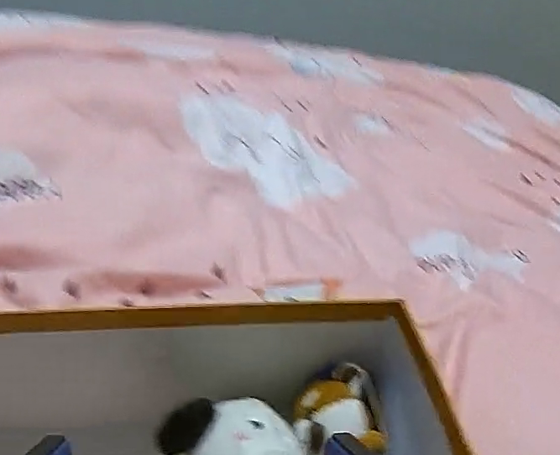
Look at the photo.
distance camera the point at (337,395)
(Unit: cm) 35 cm
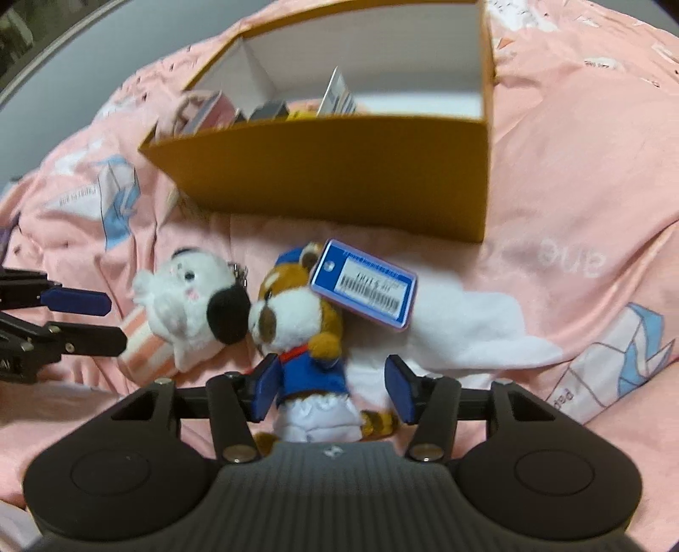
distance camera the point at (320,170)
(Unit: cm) 19 cm
